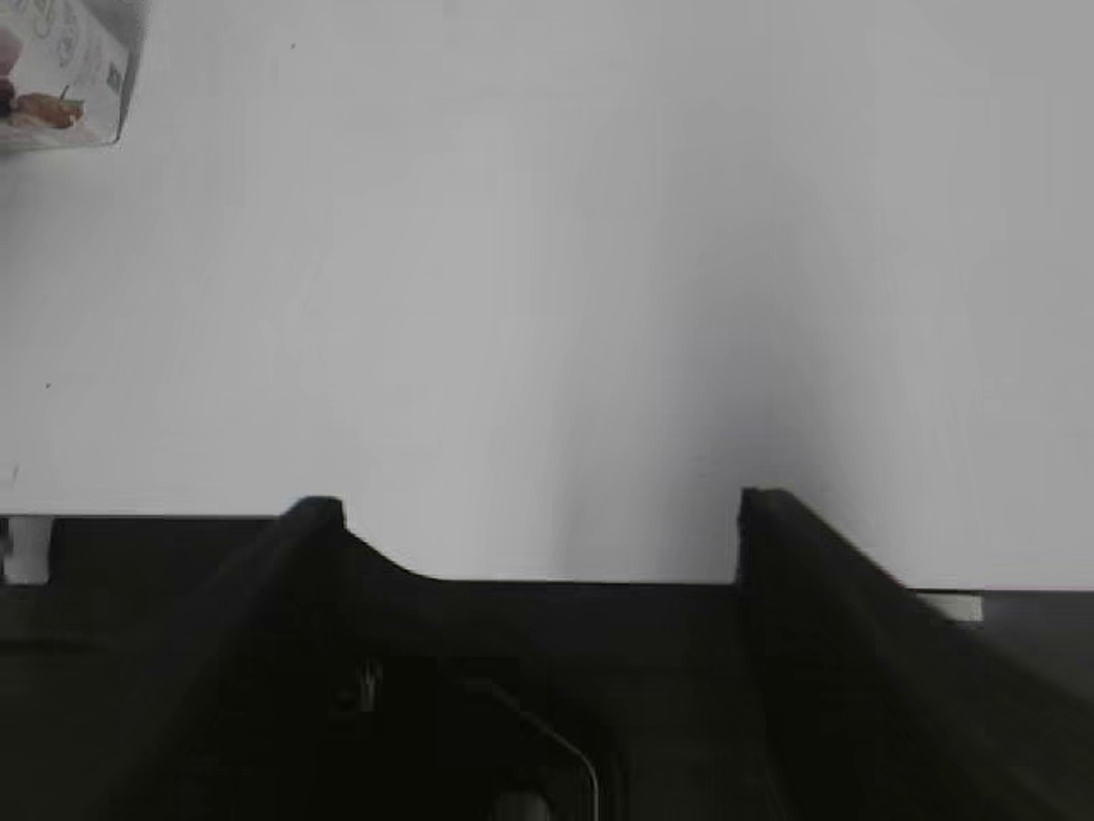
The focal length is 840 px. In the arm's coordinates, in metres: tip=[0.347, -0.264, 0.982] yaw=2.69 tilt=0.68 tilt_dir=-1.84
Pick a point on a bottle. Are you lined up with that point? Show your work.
Bottle: at (52, 77)
Going straight down, the gripper lands at: (611, 570)
Gap right in the image: about -0.212 m
Gap up in the image: about 0.193 m
Image right, in the arm's axes = (cos(yaw), sin(yaw)) = (cos(2.69), sin(2.69)) = (-0.900, 0.436)
Image up, in the arm's axes = (-sin(yaw), cos(yaw)) = (-0.436, -0.900)
Move = gap right * image right + gap up * image up = -0.212 * (-0.900, 0.436) + 0.193 * (-0.436, -0.900) = (0.107, -0.266) m
New position = tip + move = (0.347, -0.264) + (0.107, -0.266) = (0.454, -0.530) m
Distance to move = sqrt(0.107^2 + (-0.266)^2) = 0.287 m
Lined up (within 0.02 m)? 0.287 >= 0.02, so no
